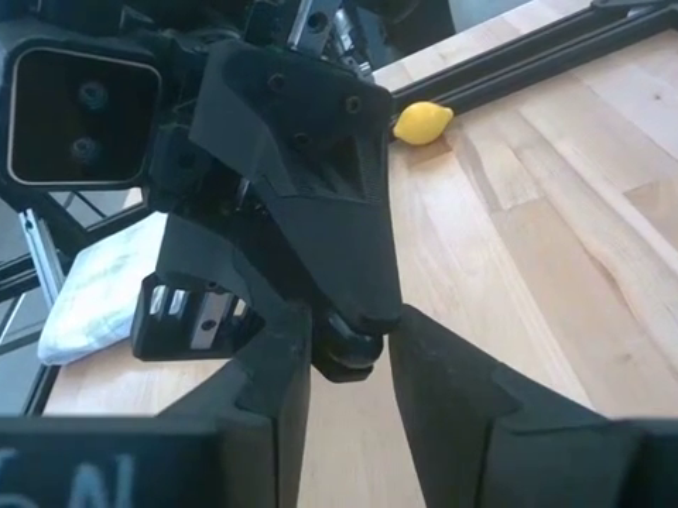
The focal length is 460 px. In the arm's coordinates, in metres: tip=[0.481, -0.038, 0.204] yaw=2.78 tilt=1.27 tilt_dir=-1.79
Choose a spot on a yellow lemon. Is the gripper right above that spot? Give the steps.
Yellow lemon: at (423, 120)
Going straight down, the gripper lands at: (356, 331)
Error right in the picture ≈ 0.047 m
Error up in the picture ≈ 0.371 m
Picture right, in the arm's axes = (cos(yaw), sin(yaw)) = (cos(2.78), sin(2.78)) = (-0.935, 0.354)
Picture up, in the arm's axes = (-sin(yaw), cos(yaw)) = (-0.354, -0.935)
Move = error right * picture right + error up * picture up = 0.047 * (-0.935, 0.354) + 0.371 * (-0.354, -0.935) = (-0.175, -0.330) m
Goal = tip + move = (0.481, -0.038) + (-0.175, -0.330) = (0.306, -0.368) m
Length of the move = sqrt((-0.175)^2 + (-0.330)^2) = 0.374 m
Lined up (within 0.02 m)? 0.374 >= 0.02, so no
